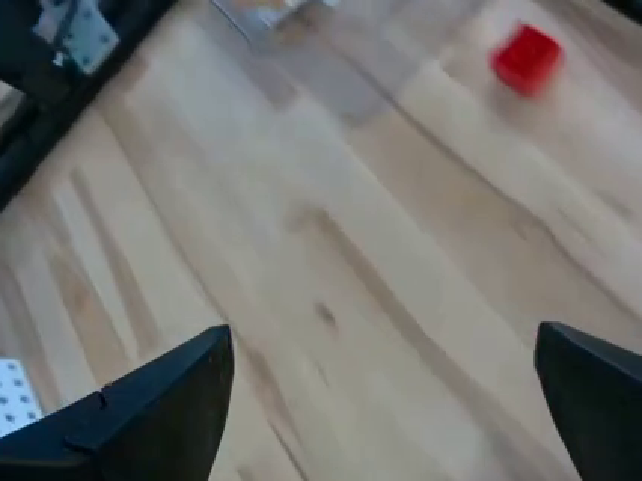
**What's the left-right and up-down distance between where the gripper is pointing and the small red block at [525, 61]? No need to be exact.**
10 cm to the right, then 7 cm up

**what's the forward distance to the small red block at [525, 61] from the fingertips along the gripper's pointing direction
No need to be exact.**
24 cm

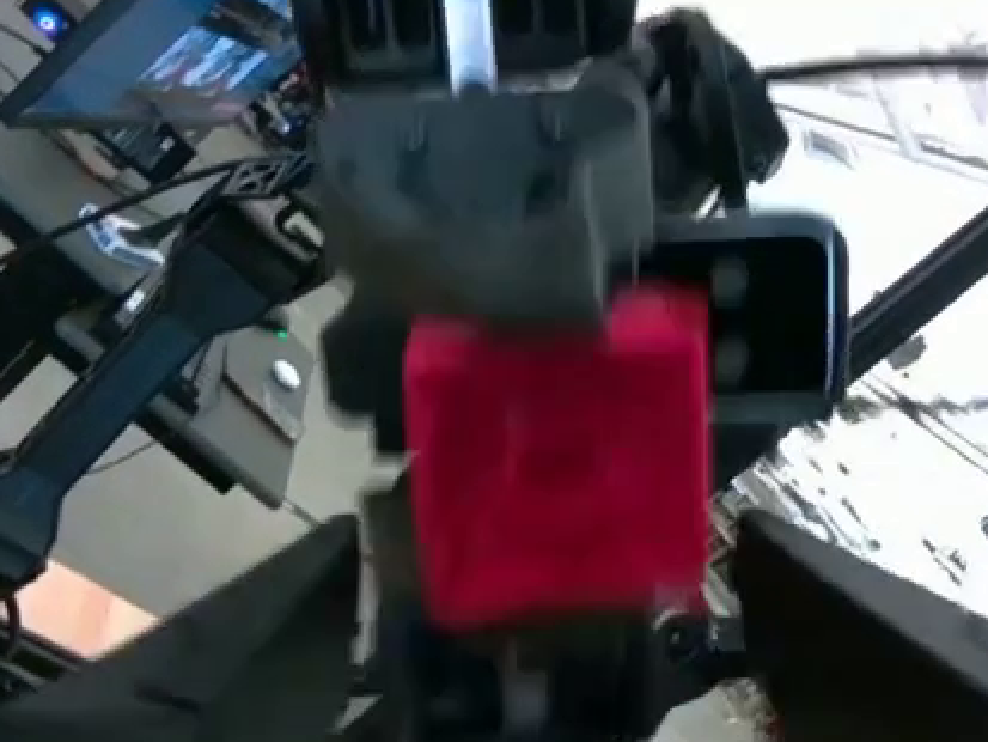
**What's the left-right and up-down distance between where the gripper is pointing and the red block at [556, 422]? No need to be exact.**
0 cm to the left, then 2 cm up

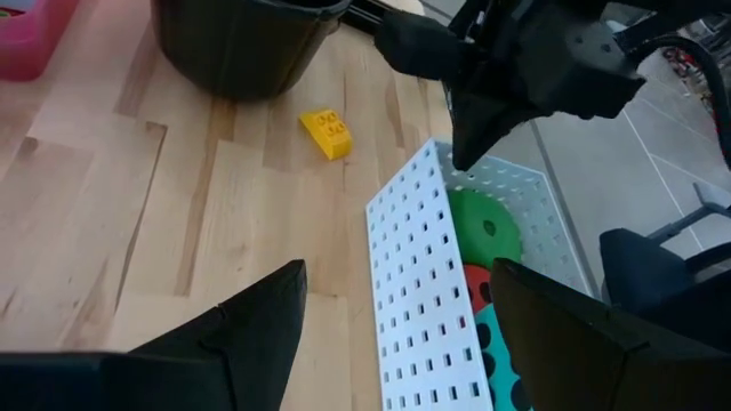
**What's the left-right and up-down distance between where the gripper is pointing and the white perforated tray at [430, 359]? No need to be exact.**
3 cm to the right, then 13 cm down

